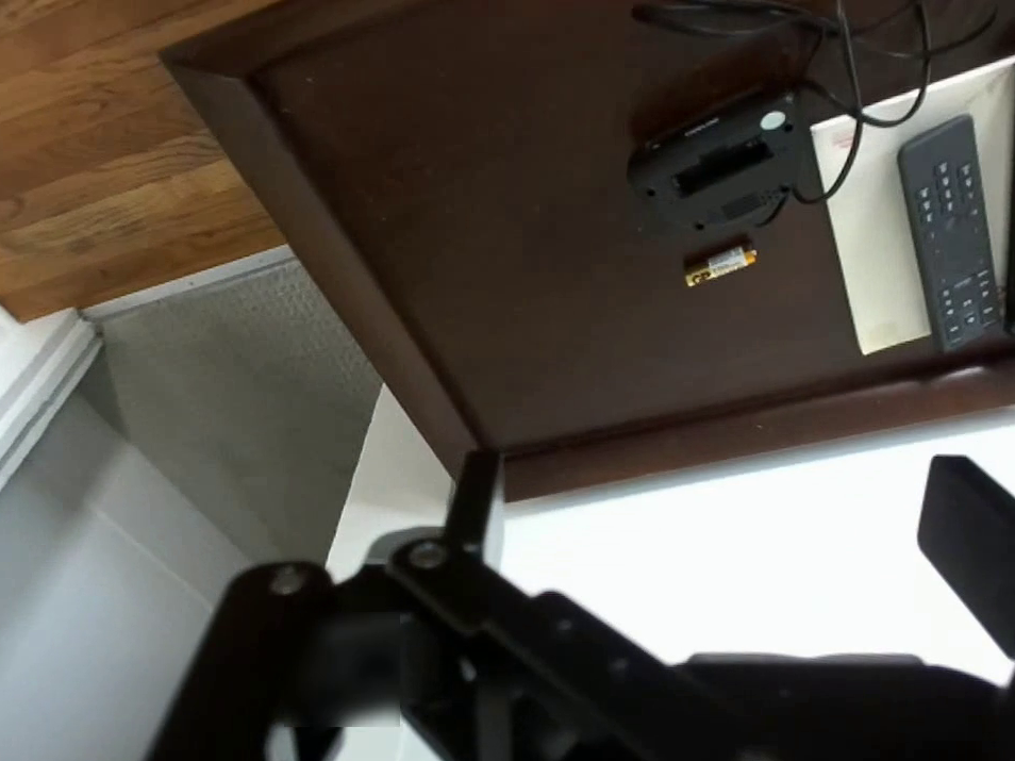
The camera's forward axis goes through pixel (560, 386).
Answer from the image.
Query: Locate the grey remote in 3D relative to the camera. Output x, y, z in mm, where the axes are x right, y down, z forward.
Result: (213, -130, 445)
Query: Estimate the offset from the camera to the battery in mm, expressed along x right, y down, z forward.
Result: (113, -84, 529)
